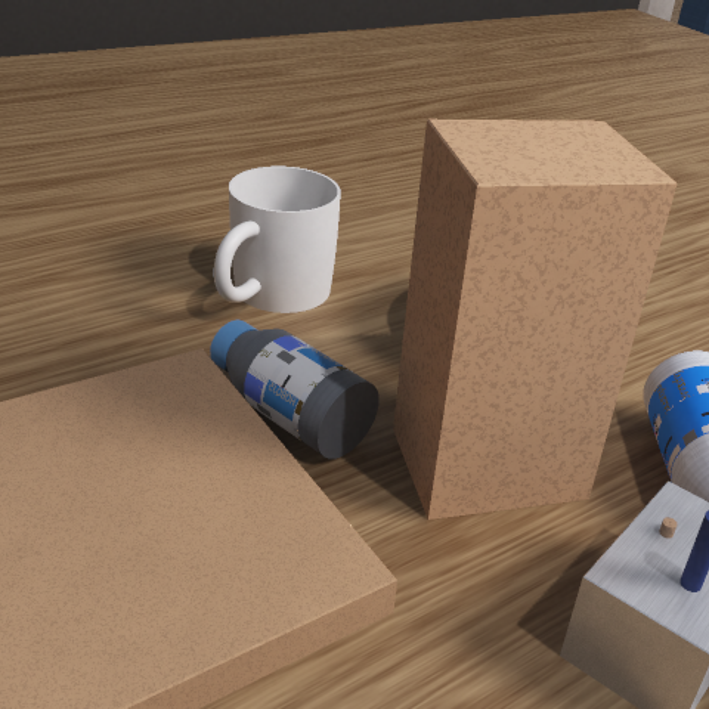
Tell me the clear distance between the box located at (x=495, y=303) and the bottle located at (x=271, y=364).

about 1.1 centimetres

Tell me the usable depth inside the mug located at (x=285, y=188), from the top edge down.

about 6.7 centimetres

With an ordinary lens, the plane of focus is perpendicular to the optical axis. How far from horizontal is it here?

about 56°

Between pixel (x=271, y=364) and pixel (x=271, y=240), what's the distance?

about 11.8 centimetres

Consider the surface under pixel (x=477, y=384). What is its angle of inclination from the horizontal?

about 90°

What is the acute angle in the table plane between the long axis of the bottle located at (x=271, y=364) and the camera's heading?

about 48°

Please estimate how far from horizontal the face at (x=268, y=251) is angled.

about 88°

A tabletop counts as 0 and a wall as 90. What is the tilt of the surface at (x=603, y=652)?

about 90°

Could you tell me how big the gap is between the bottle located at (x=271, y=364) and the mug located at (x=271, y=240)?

about 3.8 centimetres

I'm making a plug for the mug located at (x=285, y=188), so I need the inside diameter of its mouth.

about 6.9 centimetres

